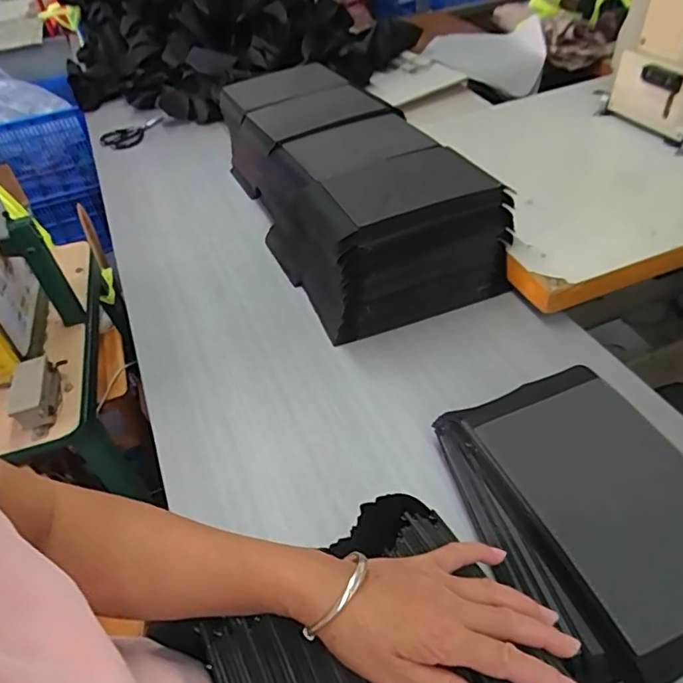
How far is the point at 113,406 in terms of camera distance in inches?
46.10

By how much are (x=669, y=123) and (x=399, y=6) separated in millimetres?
1921

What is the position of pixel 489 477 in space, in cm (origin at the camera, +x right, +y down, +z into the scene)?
(14.4, 13.2, 51.5)

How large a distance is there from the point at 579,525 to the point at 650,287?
42.98 inches

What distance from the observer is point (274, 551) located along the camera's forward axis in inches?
14.43

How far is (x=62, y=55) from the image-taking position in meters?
1.953

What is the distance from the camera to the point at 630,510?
18.54 inches

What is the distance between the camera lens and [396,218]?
2.305ft

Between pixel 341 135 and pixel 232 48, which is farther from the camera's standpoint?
pixel 232 48

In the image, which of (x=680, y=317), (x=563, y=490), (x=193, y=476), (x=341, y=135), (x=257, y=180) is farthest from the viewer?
(x=680, y=317)

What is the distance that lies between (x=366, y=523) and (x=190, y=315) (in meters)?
0.526

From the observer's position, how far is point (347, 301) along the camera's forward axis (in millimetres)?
743

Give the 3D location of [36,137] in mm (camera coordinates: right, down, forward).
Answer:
(-1068, -716, 1865)

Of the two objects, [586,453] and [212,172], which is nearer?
[586,453]

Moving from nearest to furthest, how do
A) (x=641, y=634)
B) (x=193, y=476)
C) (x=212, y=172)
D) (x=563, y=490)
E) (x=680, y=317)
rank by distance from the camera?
(x=641, y=634), (x=563, y=490), (x=193, y=476), (x=212, y=172), (x=680, y=317)

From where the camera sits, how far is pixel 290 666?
0.358 m

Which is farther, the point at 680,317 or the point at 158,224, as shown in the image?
the point at 680,317

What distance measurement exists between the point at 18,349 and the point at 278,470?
410 millimetres

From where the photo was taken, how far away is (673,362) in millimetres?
1398

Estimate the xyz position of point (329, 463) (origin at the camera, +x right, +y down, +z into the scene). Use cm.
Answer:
(-1.4, 14.6, 63.7)

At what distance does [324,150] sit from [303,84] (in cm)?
29.8

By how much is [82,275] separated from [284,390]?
0.475 metres

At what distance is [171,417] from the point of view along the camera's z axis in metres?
0.698
